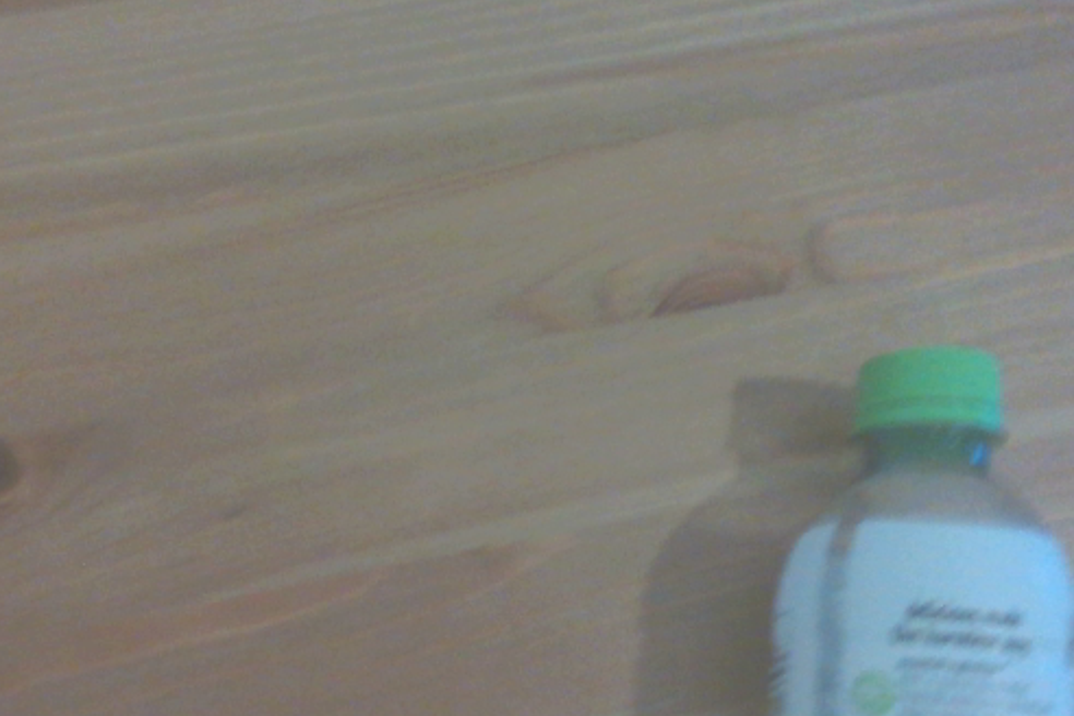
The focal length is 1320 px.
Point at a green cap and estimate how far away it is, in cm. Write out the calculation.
Pixel: (915, 385)
Edges: (926, 347), (927, 422)
Apparent size = √((927 − 926)² + (422 − 347)²) = 75 px
True size ≈ 1.7 cm
Depth = focal length × true size / apparent size = 1320 × 1.7 / 75 = 29.9 cm
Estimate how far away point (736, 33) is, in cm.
34.7
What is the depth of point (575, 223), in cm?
33.3
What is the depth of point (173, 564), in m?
0.31
